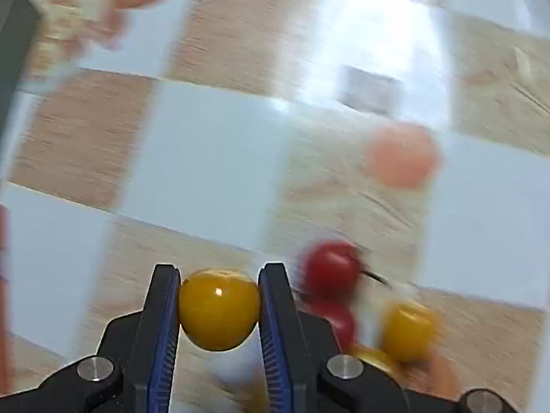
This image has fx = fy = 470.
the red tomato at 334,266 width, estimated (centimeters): 2
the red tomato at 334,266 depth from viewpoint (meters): 0.16
